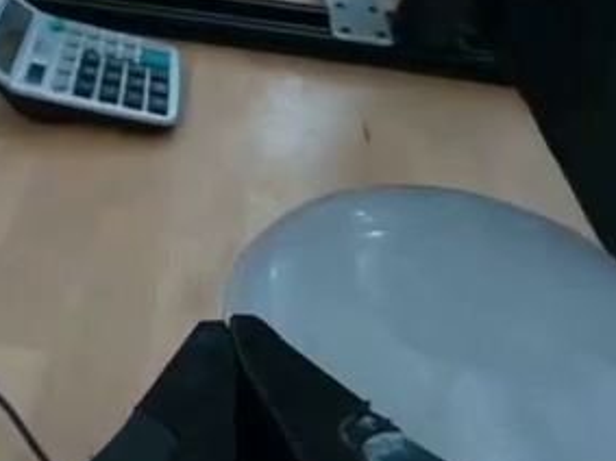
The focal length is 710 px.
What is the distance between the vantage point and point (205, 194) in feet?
1.39

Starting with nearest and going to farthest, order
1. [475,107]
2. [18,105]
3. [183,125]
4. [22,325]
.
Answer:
1. [22,325]
2. [18,105]
3. [183,125]
4. [475,107]

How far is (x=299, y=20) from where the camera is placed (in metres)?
0.62

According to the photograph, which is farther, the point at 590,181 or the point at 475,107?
the point at 475,107

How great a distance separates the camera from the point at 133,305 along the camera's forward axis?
1.111 feet

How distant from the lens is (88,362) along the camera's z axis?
1.003ft

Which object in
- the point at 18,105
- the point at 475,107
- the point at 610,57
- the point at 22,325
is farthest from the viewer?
the point at 475,107

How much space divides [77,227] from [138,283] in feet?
0.18

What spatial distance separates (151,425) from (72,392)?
24.3 centimetres

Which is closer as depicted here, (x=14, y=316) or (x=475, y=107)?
(x=14, y=316)

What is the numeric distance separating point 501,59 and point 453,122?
0.39 m

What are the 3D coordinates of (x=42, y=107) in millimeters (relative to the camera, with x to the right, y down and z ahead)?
(-171, -80, 432)

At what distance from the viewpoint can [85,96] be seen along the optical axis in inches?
17.25

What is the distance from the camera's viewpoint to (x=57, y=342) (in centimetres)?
30.9

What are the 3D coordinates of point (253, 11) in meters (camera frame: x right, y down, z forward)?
(-0.049, -0.189, 0.613)

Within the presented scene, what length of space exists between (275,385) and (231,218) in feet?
1.08

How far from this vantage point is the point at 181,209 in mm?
406

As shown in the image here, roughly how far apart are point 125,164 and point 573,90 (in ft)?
1.05

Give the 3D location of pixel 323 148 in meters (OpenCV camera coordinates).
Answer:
(0.008, -0.056, 0.493)

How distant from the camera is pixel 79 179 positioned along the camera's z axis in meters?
0.41

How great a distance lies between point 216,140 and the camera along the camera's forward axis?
47.1 centimetres

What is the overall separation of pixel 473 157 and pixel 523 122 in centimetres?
8.1
